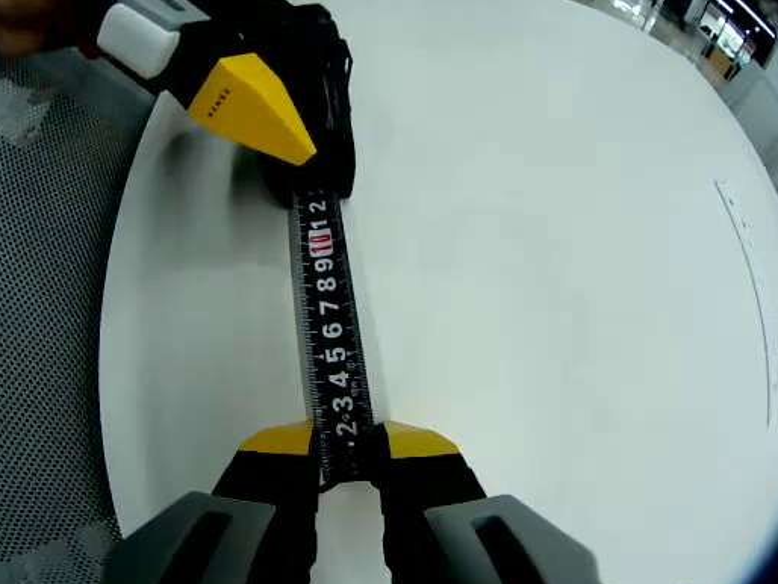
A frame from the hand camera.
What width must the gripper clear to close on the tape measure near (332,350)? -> 2.5 cm
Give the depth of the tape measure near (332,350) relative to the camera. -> 12.6 cm
